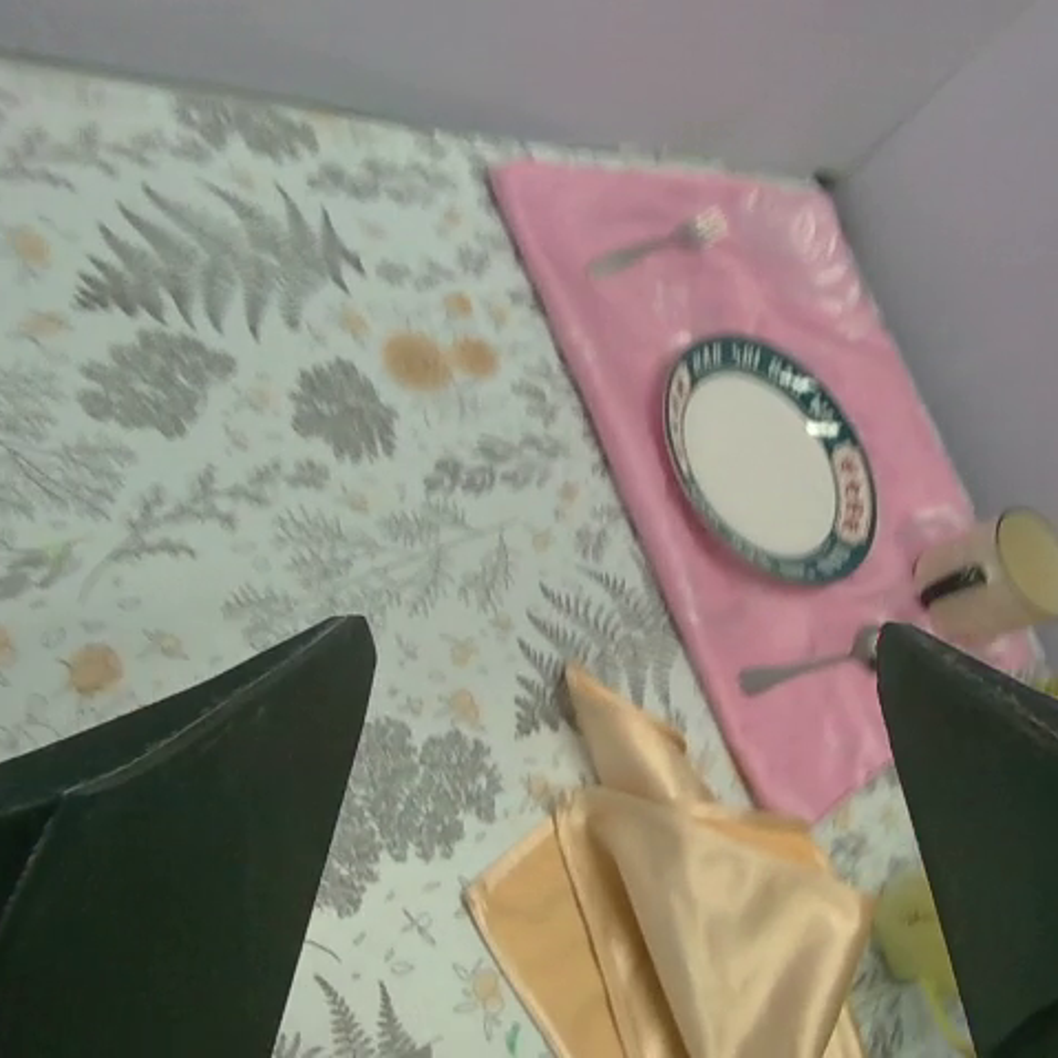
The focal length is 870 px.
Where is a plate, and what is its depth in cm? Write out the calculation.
Pixel: (763, 445)
Edges: (694, 343), (842, 576)
Apparent span = sqrt((842 - 694)^2 + (576 - 343)^2) = 276 px
True span: about 19.8 cm
Depth = focal length * true span / apparent span = 870 * 19.8 / 276 = 62.4 cm
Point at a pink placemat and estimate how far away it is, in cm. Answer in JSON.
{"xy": [776, 283], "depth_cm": 73.8}
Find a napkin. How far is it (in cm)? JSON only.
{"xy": [663, 924], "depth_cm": 42.6}
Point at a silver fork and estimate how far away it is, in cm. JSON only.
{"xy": [703, 228], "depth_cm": 70.4}
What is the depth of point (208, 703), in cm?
10.2
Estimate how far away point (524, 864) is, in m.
0.428
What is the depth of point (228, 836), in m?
0.098
